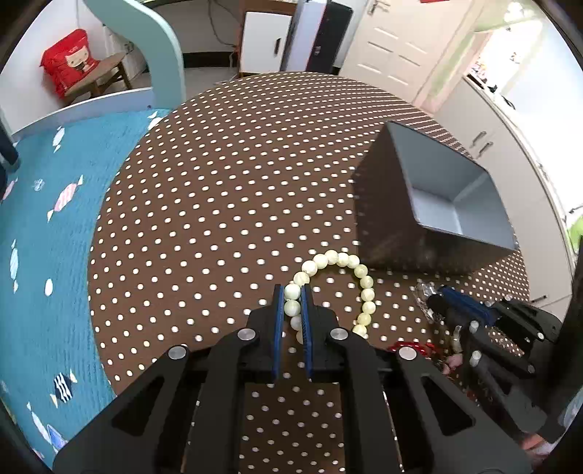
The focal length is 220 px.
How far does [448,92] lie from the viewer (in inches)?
60.73

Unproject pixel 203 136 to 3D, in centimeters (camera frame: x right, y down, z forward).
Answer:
(-8.3, -9.3, 18.6)

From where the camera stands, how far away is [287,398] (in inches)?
4.45

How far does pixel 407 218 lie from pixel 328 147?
0.431ft

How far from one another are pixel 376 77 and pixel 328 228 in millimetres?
2200

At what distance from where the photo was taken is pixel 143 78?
1313 mm

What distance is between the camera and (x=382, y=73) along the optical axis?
1559 mm

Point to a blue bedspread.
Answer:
(47, 237)

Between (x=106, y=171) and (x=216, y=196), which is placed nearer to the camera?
(x=216, y=196)

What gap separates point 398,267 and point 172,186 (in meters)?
0.190

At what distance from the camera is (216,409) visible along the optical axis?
4.0 cm

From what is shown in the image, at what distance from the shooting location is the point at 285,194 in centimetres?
17.5

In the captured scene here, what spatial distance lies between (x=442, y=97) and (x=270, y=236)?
2.630 m

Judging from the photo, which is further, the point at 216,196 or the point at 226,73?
the point at 226,73

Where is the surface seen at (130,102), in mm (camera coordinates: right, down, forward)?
(-530, -436, 489)

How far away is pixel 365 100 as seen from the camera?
28.1 centimetres

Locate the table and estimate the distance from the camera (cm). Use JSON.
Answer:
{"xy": [218, 164], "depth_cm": 17.5}

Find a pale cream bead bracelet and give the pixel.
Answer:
[349,265]

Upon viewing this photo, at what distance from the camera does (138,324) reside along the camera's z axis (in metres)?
0.111

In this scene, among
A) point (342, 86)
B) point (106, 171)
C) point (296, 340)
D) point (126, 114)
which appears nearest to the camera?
point (296, 340)
